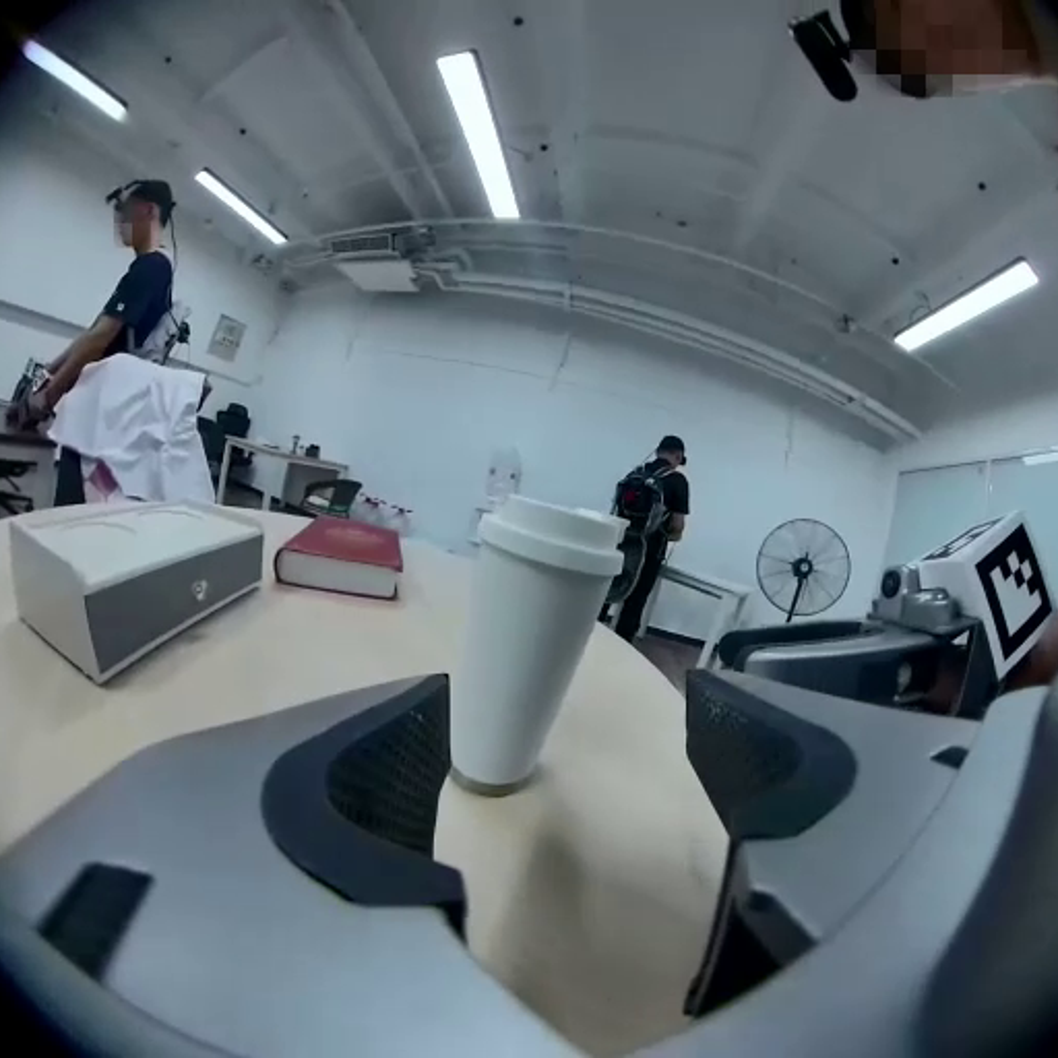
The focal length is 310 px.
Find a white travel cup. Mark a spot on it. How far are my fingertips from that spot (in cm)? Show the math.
Where the fingertips would meet: pixel (590, 668), depth ≈ 11.0 cm
White travel cup: pixel (548, 563), depth ≈ 16.3 cm
Ahead = object depth − fingertip depth = 16.3 − 11.0 = 5.3 cm
Right of the fingertips ≈ -1.9 cm
Down from the fingertips ≈ -3.3 cm
Straight-line distance = √(ahead² + right² + down²) = √(5.3² + (-1.9)² + (-3.3)²) = 6.5 cm
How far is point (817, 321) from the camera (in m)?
2.327
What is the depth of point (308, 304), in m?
3.080
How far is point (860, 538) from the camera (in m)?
2.744
